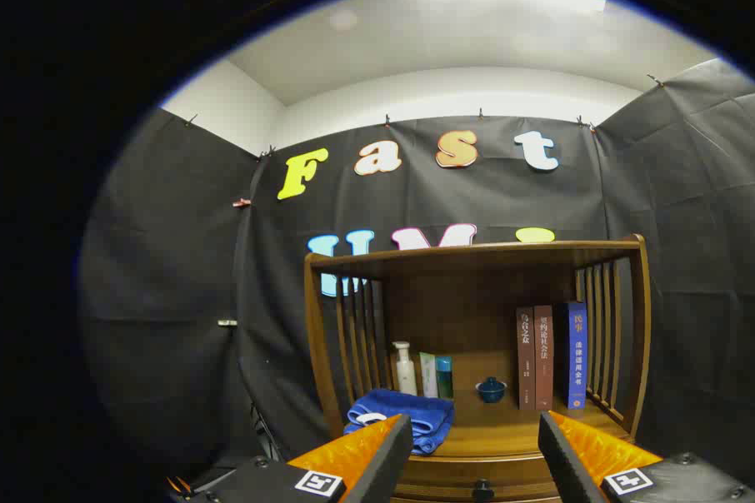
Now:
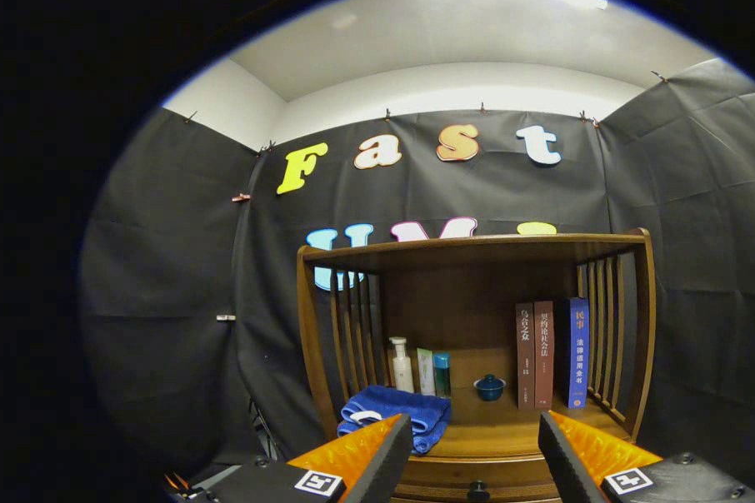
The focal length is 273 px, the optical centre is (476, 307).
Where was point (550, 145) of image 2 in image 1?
[547, 150]
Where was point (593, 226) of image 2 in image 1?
[591, 231]
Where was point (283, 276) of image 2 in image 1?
[285, 282]
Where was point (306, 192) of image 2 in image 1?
[307, 198]
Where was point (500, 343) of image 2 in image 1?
[501, 346]
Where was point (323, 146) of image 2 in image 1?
[323, 152]
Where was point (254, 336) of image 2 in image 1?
[256, 340]
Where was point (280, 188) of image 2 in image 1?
[281, 194]
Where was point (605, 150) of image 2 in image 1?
[602, 155]
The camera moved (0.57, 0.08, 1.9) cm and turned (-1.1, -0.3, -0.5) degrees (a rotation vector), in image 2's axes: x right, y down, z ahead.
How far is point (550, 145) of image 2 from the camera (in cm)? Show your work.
Match in image 1: (547, 150)
Lens distortion: too large to triangulate
Depth by eye ~ 116.8 cm
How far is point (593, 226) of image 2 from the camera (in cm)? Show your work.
Match in image 1: (591, 231)
Lens distortion: too large to triangulate
Depth by eye ~ 116.1 cm
